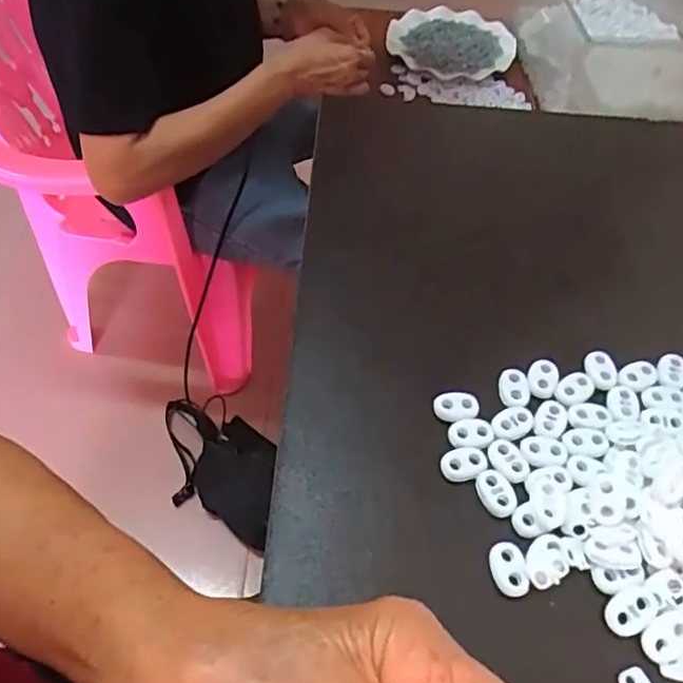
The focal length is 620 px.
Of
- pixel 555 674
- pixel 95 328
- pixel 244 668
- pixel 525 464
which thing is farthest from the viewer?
pixel 95 328

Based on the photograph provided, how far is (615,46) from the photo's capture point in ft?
2.338

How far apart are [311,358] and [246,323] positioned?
821 millimetres

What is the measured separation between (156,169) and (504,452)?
1.779ft

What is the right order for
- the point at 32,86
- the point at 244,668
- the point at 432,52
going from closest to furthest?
the point at 244,668, the point at 432,52, the point at 32,86

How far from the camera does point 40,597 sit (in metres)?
0.219

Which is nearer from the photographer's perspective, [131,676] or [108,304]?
[131,676]

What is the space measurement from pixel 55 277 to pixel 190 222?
1.204 feet

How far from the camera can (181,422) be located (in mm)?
1126

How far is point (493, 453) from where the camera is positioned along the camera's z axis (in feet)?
0.995

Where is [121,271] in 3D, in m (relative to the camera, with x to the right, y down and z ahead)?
(-0.464, -0.148, 1.301)

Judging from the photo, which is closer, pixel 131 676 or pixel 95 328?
pixel 131 676

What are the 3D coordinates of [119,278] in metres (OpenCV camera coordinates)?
(-0.474, -0.134, 1.316)

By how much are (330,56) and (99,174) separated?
11.73 inches

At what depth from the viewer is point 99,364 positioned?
4.206 ft

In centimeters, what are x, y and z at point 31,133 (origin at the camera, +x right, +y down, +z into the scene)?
(-52.6, -35.3, 103.9)

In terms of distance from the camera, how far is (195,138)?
69.9 cm

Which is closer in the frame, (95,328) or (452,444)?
(452,444)

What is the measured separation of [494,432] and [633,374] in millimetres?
88

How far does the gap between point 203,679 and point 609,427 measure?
0.229 meters

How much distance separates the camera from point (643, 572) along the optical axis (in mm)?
272

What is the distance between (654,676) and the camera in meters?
0.254

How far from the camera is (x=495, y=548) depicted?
0.278 meters
